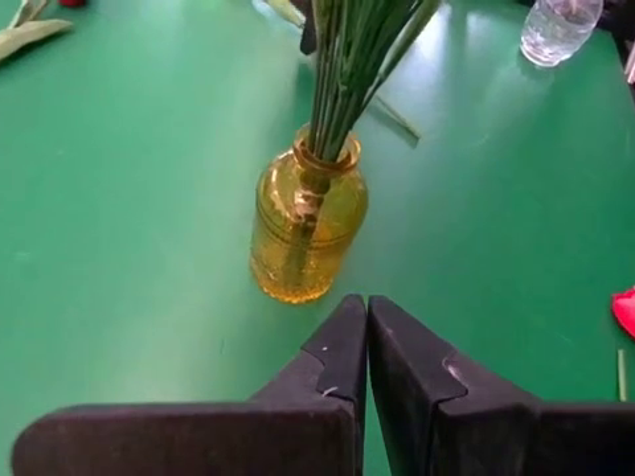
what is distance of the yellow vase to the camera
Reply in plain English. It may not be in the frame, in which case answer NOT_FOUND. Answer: The camera is 23.5 centimeters from the yellow vase.
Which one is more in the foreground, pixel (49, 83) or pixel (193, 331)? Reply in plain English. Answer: Pixel (193, 331), it seems.
